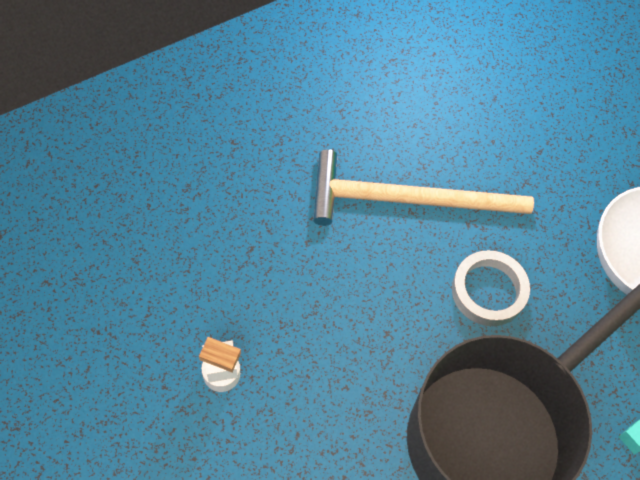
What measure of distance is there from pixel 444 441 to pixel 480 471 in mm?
56

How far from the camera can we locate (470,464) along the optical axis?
105.1cm

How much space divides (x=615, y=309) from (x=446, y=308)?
22.5cm

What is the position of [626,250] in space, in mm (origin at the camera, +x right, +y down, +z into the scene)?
(433, 15, 1195)

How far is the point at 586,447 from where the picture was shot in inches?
37.82

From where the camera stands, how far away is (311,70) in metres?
1.31

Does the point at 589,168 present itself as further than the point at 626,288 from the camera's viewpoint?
Yes

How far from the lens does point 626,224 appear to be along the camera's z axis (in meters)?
1.20

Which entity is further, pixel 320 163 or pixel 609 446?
pixel 320 163

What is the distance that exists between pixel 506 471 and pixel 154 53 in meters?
0.80

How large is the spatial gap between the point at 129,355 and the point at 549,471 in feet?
1.81

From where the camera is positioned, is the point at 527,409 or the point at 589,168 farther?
the point at 589,168

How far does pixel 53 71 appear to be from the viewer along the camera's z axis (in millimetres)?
2398

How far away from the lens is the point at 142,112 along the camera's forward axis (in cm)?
126.4

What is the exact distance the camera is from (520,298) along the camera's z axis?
1132 millimetres

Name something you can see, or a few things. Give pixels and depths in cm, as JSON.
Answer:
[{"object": "hammer", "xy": [402, 194], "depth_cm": 119.5}]

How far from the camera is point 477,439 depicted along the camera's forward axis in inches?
41.95

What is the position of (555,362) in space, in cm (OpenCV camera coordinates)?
(27.9, 14.5, 100.4)
